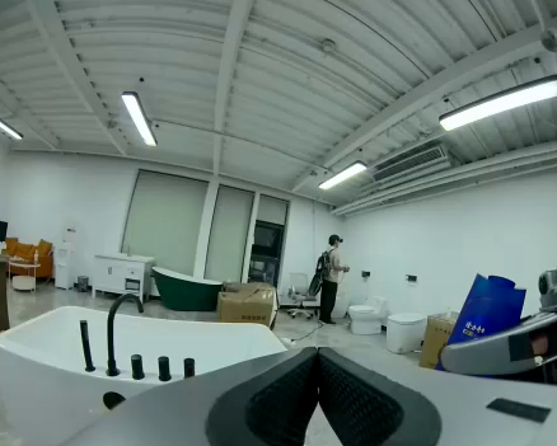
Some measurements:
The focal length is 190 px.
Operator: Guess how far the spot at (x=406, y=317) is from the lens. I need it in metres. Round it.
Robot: 2.04 metres.
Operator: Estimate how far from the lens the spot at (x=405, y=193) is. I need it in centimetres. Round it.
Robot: 281 centimetres.
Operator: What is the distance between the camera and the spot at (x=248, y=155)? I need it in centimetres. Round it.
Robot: 359 centimetres.
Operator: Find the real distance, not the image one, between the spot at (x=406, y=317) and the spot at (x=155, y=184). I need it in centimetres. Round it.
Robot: 514 centimetres.
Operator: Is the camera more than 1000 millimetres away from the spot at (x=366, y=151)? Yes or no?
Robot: Yes.
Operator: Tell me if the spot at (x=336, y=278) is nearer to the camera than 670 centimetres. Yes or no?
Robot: Yes.
